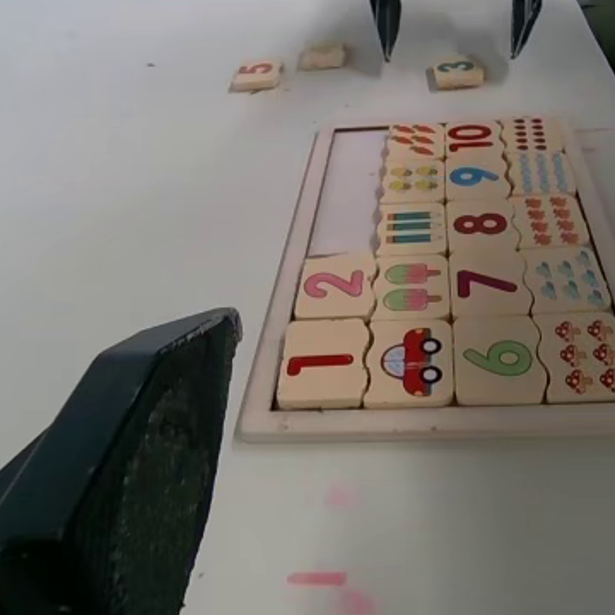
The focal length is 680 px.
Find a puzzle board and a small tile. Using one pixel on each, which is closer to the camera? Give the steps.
Puzzle board: at (455, 296), depth: about 24.0 cm
Small tile: at (409, 361), depth: about 21.7 cm
Comparison: 21.7 < 24.0
Closer to the camera: small tile
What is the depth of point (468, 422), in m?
0.199
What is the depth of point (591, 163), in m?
0.316
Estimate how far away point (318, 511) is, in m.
0.183
